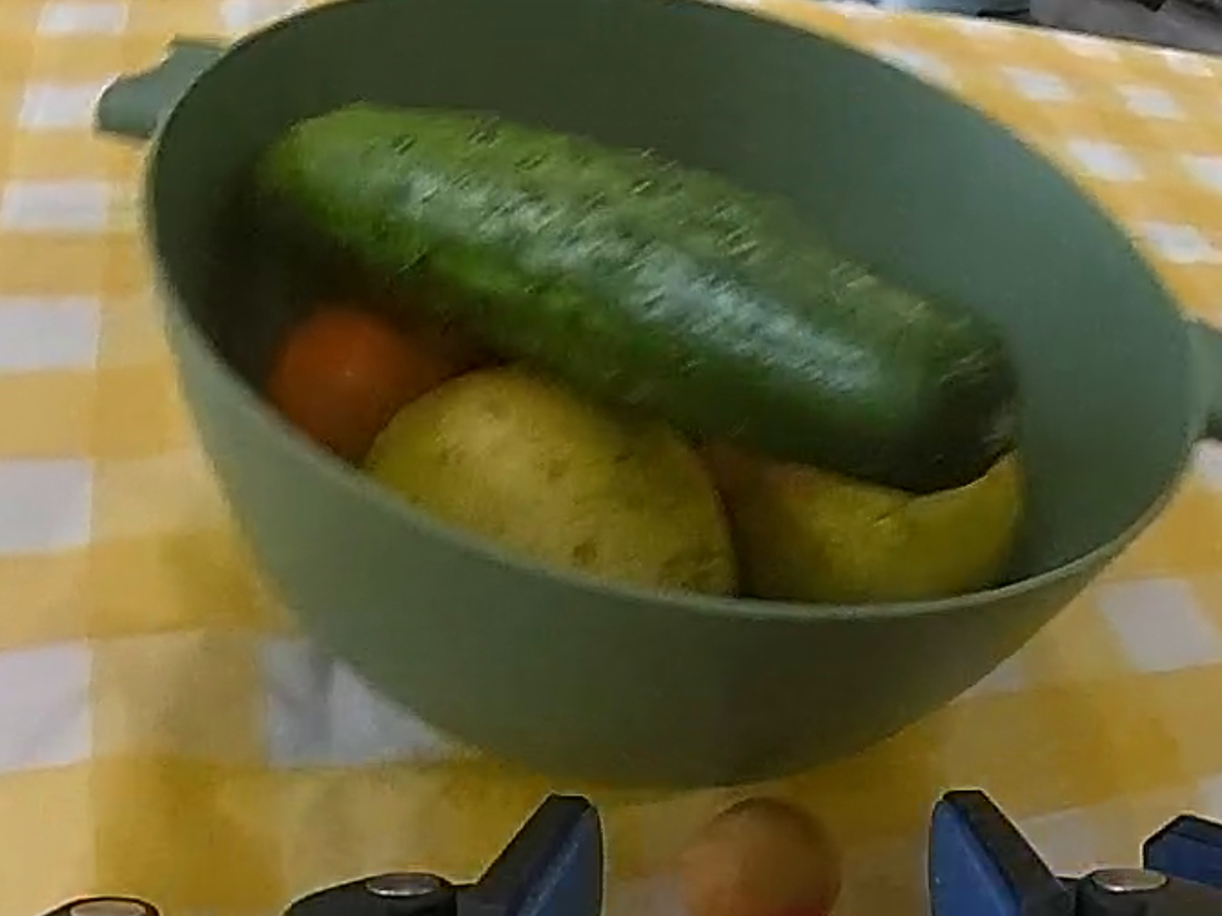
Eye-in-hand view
(1) Taking image rows numbered from the bottom, is the row of the small tan fruit at pixel (758, 867) minus the row of the cucumber positive or negative?
Solution: Negative
(2) Printing this photo line by line beginning at the top, would the small tan fruit at pixel (758, 867) start printing later than the cucumber?
Solution: Yes
